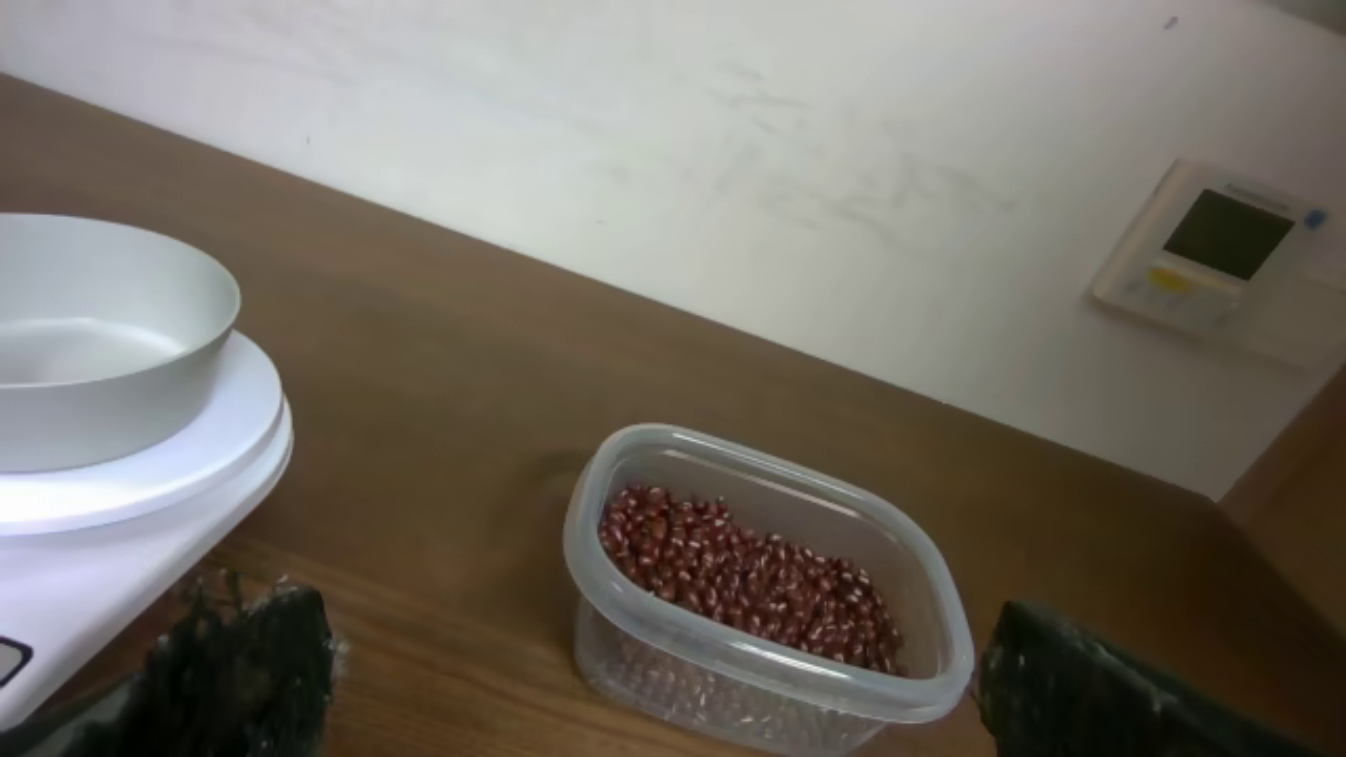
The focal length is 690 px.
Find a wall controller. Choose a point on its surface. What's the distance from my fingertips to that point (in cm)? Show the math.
Where the fingertips would meet: at (665, 628), depth ≈ 9.5 cm
Wall controller: at (1222, 270), depth ≈ 55.5 cm
Forward = object depth − fingertip depth = 55.5 − 9.5 = 46.0 cm
Right of the fingertips ≈ 45.7 cm
Down from the fingertips ≈ -12.3 cm
Total distance = √(forward² + right² + down²) = √(46.0² + 45.7² + (-12.3)²) = 66.0 cm
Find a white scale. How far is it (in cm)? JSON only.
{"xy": [114, 524], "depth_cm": 24.0}
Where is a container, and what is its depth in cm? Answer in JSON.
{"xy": [118, 301], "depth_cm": 29.3}
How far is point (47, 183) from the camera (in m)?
0.457
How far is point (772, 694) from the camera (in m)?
0.243
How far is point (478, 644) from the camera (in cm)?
27.5
